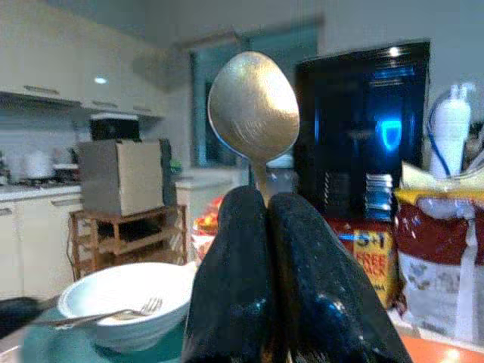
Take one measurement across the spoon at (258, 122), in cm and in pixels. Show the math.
True size ≈ 3.7 cm
Endpoints: (227, 146), (295, 95)
Size in pixels = √((295 - 227)² + (146 - 95)²) = 85 px
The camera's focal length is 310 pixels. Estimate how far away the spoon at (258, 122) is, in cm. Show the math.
Distance from the camera = focal length × true size / size in pixels = 310 × 3.7 / 85 = 13.5 cm
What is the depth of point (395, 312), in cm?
42.2
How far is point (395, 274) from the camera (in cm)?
43.0
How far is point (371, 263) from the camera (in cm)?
42.9
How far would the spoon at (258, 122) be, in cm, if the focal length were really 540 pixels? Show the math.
Distance from the camera = focal length × true size / size in pixels = 540 × 3.7 / 85 = 23.5 cm
